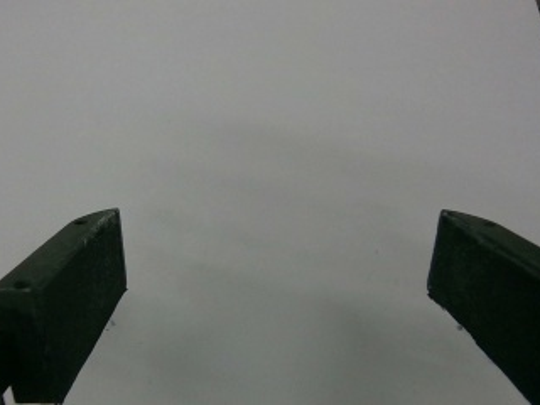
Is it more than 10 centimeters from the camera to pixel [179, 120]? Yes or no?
yes
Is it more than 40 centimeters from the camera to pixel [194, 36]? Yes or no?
no
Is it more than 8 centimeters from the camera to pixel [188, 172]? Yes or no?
yes
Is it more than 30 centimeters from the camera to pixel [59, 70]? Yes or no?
no
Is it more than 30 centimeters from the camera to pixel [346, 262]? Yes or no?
no
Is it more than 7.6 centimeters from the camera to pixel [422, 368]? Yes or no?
yes
